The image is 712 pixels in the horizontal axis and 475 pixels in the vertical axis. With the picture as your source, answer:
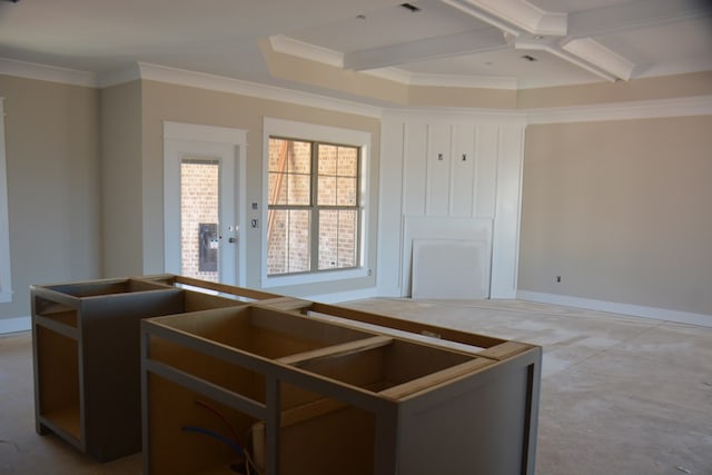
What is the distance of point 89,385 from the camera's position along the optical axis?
2.88 m

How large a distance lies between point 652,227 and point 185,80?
6056 millimetres

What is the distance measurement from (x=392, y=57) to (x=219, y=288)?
3.74 m

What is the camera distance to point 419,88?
25.1 feet

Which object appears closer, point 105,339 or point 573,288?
point 105,339

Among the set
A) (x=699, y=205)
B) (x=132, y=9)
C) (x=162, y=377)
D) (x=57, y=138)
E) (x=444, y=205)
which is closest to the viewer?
(x=162, y=377)

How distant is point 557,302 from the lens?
7.98 meters

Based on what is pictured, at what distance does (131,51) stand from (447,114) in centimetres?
457

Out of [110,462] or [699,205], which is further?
[699,205]

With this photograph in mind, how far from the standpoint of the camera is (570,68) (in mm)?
6875

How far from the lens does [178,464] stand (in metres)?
2.55

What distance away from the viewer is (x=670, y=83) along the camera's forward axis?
6730 millimetres

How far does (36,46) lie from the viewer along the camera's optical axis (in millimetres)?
4766

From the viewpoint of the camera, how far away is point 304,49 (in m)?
6.14

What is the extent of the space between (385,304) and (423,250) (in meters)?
1.13

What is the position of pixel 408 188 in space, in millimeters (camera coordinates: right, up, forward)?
(789, 731, 8172)

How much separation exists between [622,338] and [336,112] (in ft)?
14.6

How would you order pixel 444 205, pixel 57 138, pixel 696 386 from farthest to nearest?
pixel 444 205 → pixel 57 138 → pixel 696 386

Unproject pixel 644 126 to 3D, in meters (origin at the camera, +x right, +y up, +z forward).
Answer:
(3.80, 1.46, 7.21)

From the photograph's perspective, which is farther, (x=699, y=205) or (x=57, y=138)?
(x=699, y=205)

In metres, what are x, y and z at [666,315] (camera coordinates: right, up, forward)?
(4.03, -1.01, 7.09)

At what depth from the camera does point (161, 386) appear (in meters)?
2.49

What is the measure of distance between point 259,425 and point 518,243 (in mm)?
6675
